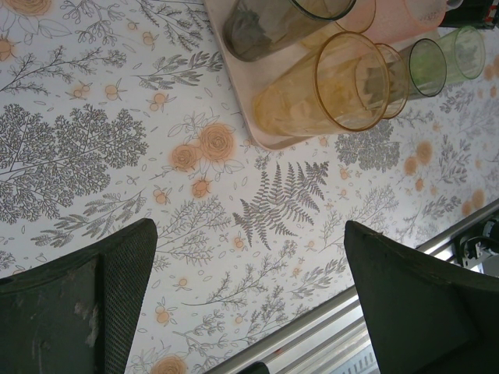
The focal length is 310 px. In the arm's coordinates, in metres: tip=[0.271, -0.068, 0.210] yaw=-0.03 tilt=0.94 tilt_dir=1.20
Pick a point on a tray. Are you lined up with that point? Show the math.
Tray: pixel (250, 77)
Spot straight below the gripper: (173, 203)
Error right in the image ~ 0.090 m
Error up in the image ~ 0.148 m
Image right, in the arm's axes = (cos(yaw), sin(yaw)) = (cos(-0.03), sin(-0.03)) = (1.000, -0.030)
Image up, in the arm's axes = (-sin(yaw), cos(yaw)) = (0.030, 1.000)
Move = error right * image right + error up * image up = 0.090 * (1.000, -0.030) + 0.148 * (0.030, 1.000) = (0.094, 0.145) m
Target = tip + move = (0.271, -0.068) + (0.094, 0.145) = (0.365, 0.077) m
Length of the move = sqrt(0.094**2 + 0.145**2) = 0.173 m
Lined up (within 0.02 m)? 0.173 >= 0.02, so no
